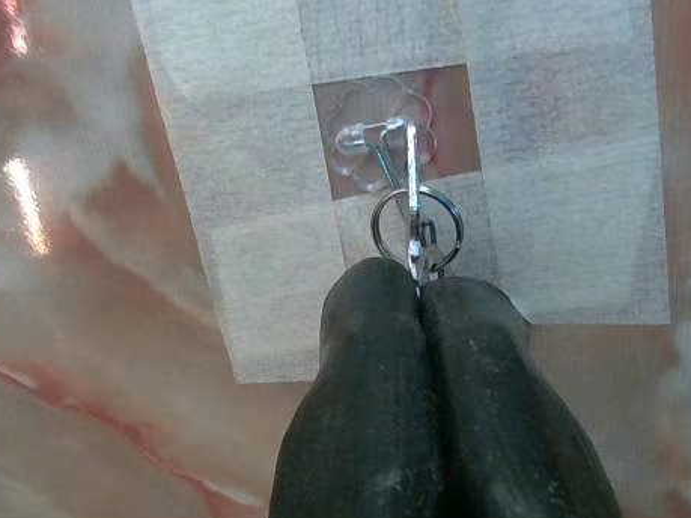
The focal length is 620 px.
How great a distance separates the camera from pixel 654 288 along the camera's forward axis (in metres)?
0.122

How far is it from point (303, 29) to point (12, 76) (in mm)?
67

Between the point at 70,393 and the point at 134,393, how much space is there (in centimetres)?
2.0

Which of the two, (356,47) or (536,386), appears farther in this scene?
(356,47)

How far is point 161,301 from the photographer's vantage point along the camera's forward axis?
15.1 centimetres

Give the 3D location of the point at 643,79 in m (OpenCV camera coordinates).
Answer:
(0.053, -0.032, 0.107)

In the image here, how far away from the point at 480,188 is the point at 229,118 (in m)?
0.053

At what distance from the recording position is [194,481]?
6.88 inches

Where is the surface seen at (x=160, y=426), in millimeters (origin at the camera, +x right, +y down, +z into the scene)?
(-50, 45, 169)

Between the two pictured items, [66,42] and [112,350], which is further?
[112,350]

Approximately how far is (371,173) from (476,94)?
0.026 meters

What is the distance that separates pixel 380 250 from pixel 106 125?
0.065 meters

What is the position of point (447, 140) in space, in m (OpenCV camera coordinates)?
(0.020, -0.023, 0.119)

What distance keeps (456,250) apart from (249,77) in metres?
0.054

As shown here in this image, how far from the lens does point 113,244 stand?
5.80 inches

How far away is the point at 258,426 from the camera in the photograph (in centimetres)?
16.1

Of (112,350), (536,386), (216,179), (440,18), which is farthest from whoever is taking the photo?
(112,350)

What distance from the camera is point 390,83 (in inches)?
4.60

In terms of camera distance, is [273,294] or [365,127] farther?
[273,294]

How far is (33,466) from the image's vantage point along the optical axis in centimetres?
18.6

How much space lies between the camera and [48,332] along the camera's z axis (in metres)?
0.164

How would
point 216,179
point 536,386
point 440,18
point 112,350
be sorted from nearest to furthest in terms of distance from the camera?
point 536,386 → point 440,18 → point 216,179 → point 112,350

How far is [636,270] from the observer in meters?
0.121
